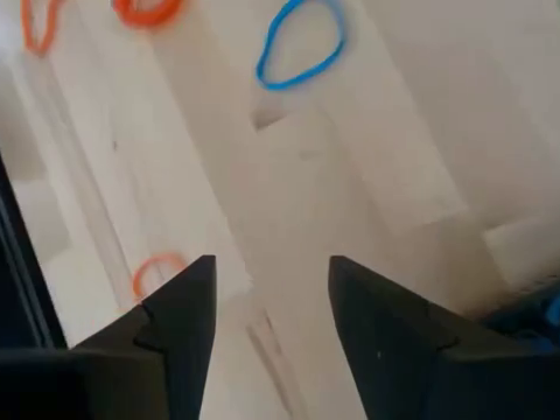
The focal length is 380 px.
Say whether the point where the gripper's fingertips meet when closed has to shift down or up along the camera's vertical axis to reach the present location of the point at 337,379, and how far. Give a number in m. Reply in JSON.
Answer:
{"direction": "down", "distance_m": 0.092}

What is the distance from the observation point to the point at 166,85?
0.905ft

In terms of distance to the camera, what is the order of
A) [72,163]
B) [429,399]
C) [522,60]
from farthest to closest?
1. [72,163]
2. [522,60]
3. [429,399]

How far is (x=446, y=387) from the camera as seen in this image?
6.1cm

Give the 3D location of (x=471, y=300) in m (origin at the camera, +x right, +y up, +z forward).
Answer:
(0.109, -0.052, 0.228)

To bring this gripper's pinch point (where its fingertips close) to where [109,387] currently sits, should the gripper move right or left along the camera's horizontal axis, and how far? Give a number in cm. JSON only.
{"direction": "left", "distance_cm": 1.6}

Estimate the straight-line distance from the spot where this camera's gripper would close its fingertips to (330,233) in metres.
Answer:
0.142

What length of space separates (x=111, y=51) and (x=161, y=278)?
0.184m

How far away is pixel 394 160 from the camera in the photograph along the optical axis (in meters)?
0.236

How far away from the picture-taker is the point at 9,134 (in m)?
0.322

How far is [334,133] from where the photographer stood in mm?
245

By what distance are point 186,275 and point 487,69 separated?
0.703 ft

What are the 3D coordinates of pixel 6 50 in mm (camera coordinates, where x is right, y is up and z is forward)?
(-249, 146, 319)

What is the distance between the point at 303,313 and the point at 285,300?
0.58 inches

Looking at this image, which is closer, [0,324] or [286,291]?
[286,291]

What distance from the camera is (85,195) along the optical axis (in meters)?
0.300

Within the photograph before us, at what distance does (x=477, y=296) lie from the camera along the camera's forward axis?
8.93 inches

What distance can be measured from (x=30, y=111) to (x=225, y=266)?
8.93 inches

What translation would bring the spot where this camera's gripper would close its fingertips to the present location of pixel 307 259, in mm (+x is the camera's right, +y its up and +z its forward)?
(18, -14, 142)

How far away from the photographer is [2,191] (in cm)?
32.3

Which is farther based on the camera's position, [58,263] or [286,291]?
[58,263]

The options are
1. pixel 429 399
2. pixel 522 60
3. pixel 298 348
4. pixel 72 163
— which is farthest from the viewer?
pixel 72 163

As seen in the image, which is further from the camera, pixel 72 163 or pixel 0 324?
pixel 0 324

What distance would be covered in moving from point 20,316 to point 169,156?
0.687 ft

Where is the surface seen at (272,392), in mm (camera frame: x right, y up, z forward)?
(-6, -126, 262)

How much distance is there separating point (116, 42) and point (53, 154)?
11.0 cm

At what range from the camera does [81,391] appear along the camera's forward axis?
0.109 ft
